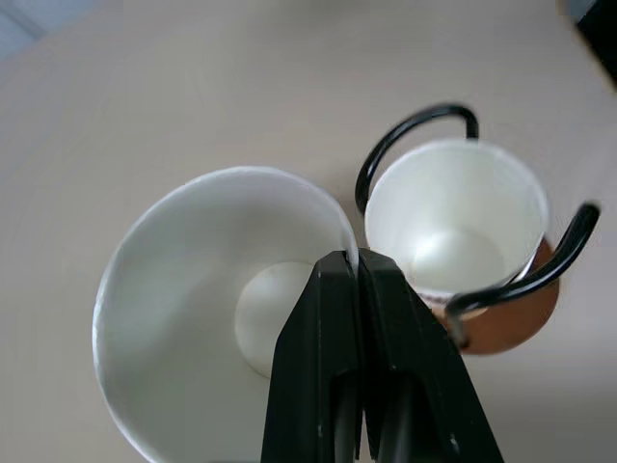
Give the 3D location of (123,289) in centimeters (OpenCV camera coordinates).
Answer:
(-4.8, 1.5, 9.8)

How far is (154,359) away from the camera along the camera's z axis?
0.339 feet

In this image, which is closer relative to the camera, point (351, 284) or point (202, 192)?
point (351, 284)

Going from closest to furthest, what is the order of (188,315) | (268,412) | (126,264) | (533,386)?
(268,412), (126,264), (188,315), (533,386)

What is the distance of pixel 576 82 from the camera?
10.73 inches

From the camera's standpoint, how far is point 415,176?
0.650ft

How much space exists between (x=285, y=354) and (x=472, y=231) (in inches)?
7.21

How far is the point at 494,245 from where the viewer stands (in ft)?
0.682

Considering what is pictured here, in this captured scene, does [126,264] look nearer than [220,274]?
Yes

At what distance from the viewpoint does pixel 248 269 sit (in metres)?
0.150

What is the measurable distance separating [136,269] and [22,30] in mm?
871

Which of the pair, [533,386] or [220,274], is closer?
[220,274]

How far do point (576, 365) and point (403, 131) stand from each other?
167mm

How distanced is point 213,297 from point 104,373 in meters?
0.056

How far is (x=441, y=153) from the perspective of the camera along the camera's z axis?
188 millimetres

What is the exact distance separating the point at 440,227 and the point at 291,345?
181 millimetres

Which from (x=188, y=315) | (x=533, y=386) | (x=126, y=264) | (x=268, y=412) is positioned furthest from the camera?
(x=533, y=386)

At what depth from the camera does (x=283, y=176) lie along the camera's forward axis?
0.301 feet

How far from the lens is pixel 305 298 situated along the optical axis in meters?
0.074

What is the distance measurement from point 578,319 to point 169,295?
228mm

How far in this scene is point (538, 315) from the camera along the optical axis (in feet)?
0.729

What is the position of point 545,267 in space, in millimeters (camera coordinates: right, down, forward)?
(88, 13, 140)

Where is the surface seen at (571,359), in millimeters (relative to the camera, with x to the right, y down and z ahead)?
(150, 73, 214)
